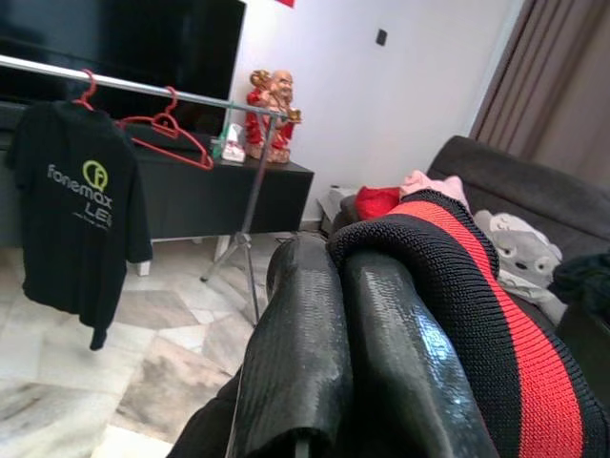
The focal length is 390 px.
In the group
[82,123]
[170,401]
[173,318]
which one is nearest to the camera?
[82,123]

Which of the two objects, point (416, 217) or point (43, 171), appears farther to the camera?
point (43, 171)

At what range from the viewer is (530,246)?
1372mm

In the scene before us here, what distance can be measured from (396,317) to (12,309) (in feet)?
5.08

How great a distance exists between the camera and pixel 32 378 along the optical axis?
104.3cm

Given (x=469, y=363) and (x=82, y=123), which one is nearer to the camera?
(x=469, y=363)

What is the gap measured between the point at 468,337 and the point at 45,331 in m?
1.44

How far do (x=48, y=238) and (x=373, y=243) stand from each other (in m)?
1.24

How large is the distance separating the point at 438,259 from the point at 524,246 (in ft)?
4.91

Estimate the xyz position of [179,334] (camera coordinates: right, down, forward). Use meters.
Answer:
(-0.457, 0.372, 1.365)

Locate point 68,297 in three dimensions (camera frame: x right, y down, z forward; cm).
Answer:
(-71.5, 20.2, 114.1)

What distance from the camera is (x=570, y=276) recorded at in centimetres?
90.6

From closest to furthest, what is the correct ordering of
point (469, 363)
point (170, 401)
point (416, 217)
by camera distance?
point (469, 363) < point (416, 217) < point (170, 401)

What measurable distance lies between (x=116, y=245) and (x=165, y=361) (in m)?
0.42

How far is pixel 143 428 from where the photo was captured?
1.00 metres

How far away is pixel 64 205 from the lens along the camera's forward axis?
3.372ft

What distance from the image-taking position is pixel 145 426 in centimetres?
101.0

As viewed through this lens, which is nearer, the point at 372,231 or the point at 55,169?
the point at 372,231

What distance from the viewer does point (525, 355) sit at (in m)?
0.08

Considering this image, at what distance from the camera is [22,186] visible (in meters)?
1.01

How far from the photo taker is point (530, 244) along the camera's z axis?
1375mm

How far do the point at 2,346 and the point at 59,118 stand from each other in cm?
68.5

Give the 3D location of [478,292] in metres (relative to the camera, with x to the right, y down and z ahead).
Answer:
(0.034, 0.013, 0.078)
